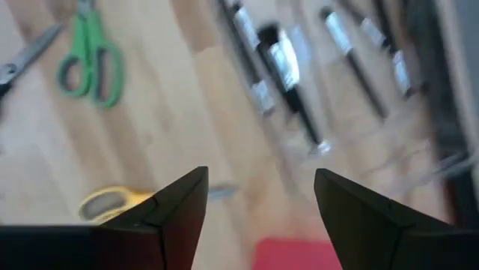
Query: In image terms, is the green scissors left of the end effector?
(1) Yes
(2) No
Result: (1) Yes
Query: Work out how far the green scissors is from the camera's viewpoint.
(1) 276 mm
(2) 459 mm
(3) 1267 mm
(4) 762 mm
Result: (1) 276 mm
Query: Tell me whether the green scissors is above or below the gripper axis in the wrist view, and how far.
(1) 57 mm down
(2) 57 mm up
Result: (2) 57 mm up
